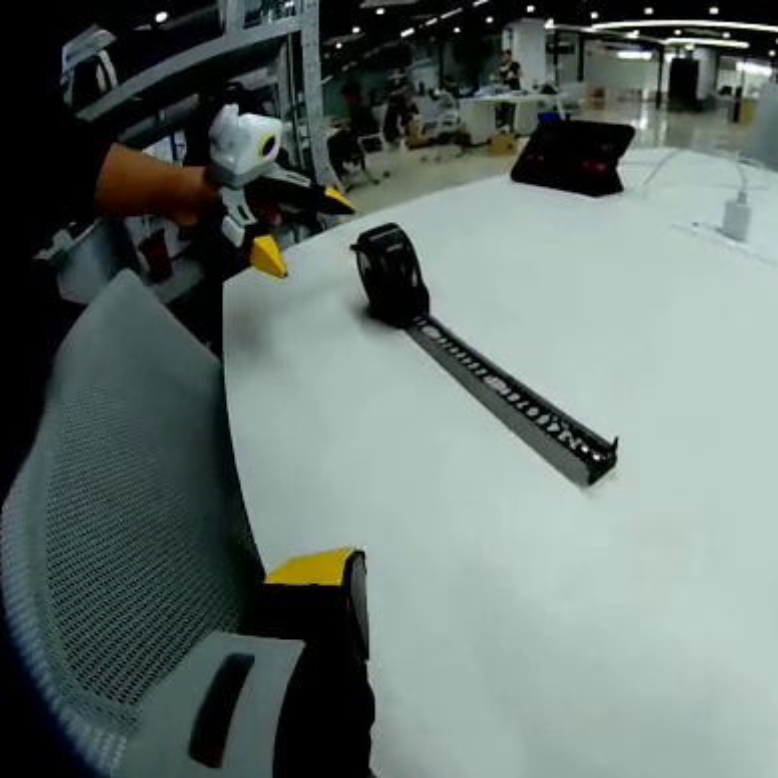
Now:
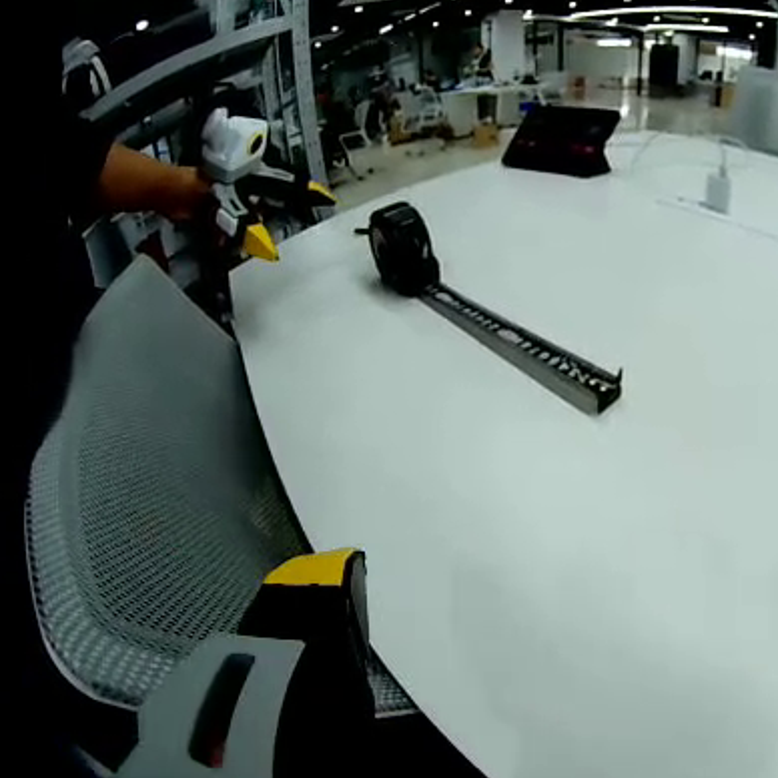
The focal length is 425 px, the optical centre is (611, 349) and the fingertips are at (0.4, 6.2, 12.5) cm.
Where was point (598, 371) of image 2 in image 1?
[592, 437]
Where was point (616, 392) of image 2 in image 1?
[610, 462]
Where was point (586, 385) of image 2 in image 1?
[577, 453]
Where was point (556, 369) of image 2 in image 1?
[545, 430]
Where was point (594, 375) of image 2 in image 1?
[587, 441]
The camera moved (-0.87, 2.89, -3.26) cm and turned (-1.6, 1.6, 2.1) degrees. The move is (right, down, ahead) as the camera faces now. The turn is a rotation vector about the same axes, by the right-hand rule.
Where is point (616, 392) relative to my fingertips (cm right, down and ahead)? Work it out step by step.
Match in image 1: (610, 462)
Lens distortion: small
With the camera's turn undone = (610, 462) rotated by (1.6, -1.6, -2.1) degrees = (602, 450)
Parallax in y = 450 − 392 = 58 px
Pixels from centre = 450 − 349 = 101 px
Depth = (focal length × move down − pixels from centre × move ahead) ÷ parallax = (425 × 2.89 − 101 × (-3.26)) ÷ 58 = (1228.25 − (-329.26)) ÷ 58 = 1557.51 ÷ 58 = 26.9 cm
Right of the camera = (x − centre x) × depth ÷ focal length = (616 − 611) × 26.9 ÷ 425 = 0.3 cm
Down from the camera = (y − centre y) × depth ÷ focal length = (392 − 349) × 26.9 ÷ 425 = 2.7 cm
From the fingertips = (right, down, depth) − fingertips = (0.3, 2.7, 26.9) − (0.4, 6.2, 12.5) = (-0.1, -3.5, 14.4) cm
Would the fingertips close on that exact spot? no
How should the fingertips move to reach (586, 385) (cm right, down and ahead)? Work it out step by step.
Match in image 1: (577, 453)
Lens distortion: small
With the camera's turn undone = (577, 453) rotated by (1.6, -1.6, -2.1) degrees = (569, 442)
Parallax in y = 442 − 385 = 57 px
Pixels from centre = 442 − 349 = 93 px
Depth = (focal length × move down − pixels from centre × move ahead) ÷ parallax = (425 × 2.89 − 93 × (-3.26)) ÷ 57 = (1228.25 − (-303.18)) ÷ 57 = 1531.43 ÷ 57 = 26.9 cm
Right of the camera = (x − centre x) × depth ÷ focal length = (586 − 611) × 26.9 ÷ 425 = -1.6 cm
Down from the camera = (y − centre y) × depth ÷ focal length = (385 − 349) × 26.9 ÷ 425 = 2.3 cm
From the fingertips = (right, down, depth) − fingertips = (-1.6, 2.3, 26.9) − (0.4, 6.2, 12.5) = (-2.0, -3.9, 14.4) cm
Would the fingertips close on that exact spot? no
